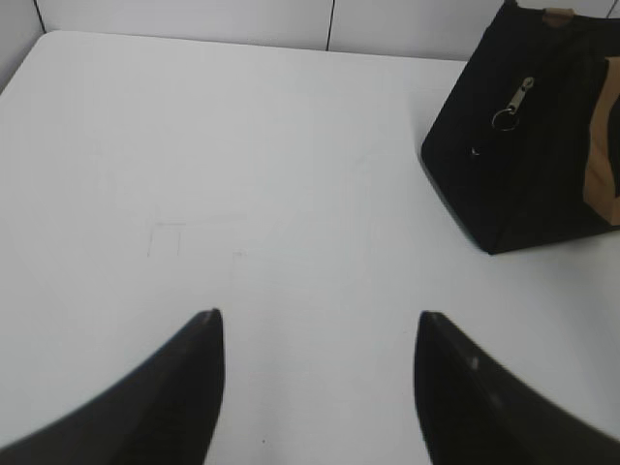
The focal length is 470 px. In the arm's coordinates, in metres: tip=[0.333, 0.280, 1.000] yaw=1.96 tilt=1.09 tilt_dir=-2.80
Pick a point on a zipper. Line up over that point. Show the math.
Zipper: pixel (513, 106)
Going straight down, the gripper lands: below the picture
Gap right in the picture: about 0.170 m
Gap up in the picture: about 0.275 m
Picture right, in the arm's axes = (cos(yaw), sin(yaw)) = (cos(1.96), sin(1.96)) = (-0.379, 0.925)
Picture up, in the arm's axes = (-sin(yaw), cos(yaw)) = (-0.925, -0.379)
Move = gap right * picture right + gap up * picture up = 0.170 * (-0.379, 0.925) + 0.275 * (-0.925, -0.379) = (-0.319, 0.053) m
New position = tip + move = (0.333, 0.280) + (-0.319, 0.053) = (0.014, 0.333) m
Distance to move = sqrt((-0.319)^2 + 0.053^2) = 0.323 m
Already lined up (within 0.02 m)? 0.323 >= 0.02, so no
